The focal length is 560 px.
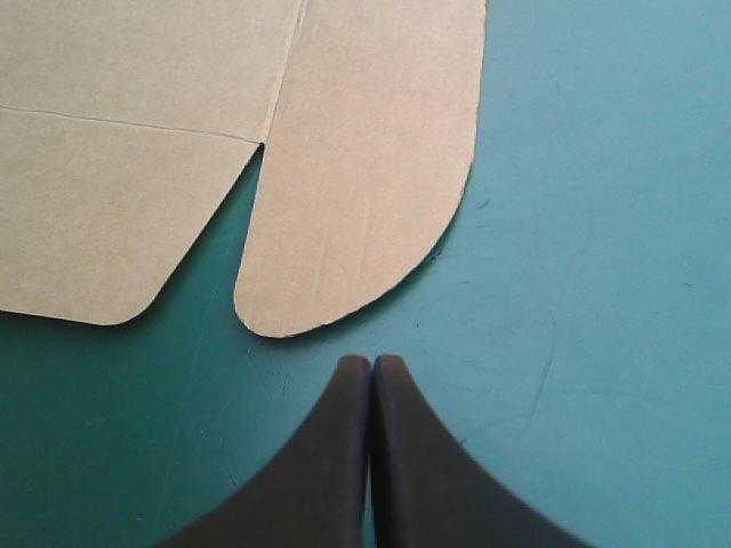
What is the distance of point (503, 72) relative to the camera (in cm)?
27.7

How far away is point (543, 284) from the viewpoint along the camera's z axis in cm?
23.6

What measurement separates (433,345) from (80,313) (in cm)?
15.3

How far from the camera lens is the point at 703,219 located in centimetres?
24.0

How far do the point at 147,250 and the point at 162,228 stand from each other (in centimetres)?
1.2

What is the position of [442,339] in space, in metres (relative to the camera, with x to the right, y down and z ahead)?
(0.032, 0.037, 0.227)

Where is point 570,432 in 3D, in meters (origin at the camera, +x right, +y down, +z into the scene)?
(0.077, 0.069, 0.214)

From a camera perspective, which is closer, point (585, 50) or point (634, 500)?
point (634, 500)

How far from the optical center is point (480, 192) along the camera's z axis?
0.252m

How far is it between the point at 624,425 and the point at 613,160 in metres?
0.114

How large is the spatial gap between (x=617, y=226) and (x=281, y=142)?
155 millimetres

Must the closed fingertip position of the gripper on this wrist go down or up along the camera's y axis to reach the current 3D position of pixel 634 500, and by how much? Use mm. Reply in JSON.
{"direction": "down", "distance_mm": 58}

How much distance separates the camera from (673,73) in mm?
269

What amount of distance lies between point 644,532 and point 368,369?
152mm

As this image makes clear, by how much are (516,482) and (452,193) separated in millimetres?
120

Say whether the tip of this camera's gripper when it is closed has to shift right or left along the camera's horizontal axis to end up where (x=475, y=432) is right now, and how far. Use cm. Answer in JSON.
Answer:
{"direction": "right", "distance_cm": 4.1}

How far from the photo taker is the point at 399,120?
269mm

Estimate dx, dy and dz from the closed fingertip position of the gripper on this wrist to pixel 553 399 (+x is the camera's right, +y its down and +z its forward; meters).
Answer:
(0.071, 0.026, 0.096)

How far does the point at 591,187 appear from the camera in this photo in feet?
0.821

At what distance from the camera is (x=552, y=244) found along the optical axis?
0.242 m

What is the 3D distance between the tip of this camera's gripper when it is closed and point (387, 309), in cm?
11.1

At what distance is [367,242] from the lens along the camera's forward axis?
0.811ft

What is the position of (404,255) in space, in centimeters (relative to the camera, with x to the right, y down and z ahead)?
(1.8, 0.3, 24.4)

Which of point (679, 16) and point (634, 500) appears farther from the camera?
point (679, 16)
